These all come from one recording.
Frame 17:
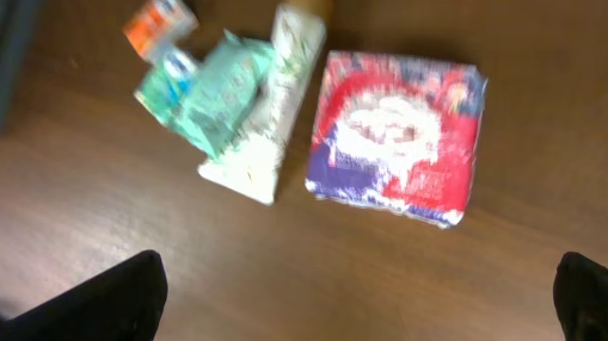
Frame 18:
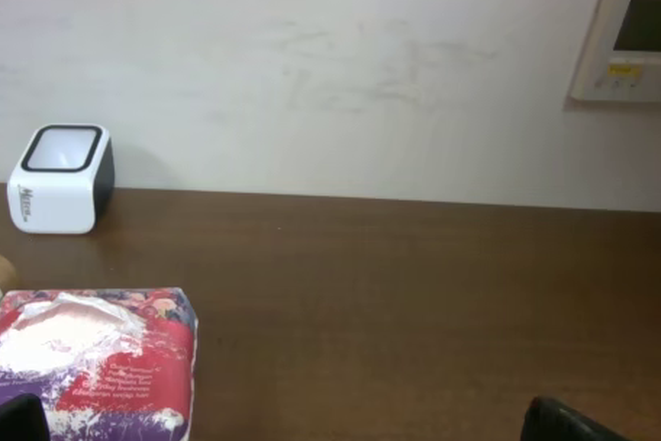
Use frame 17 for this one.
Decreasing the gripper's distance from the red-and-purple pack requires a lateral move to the right.
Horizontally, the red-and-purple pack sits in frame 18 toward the left.
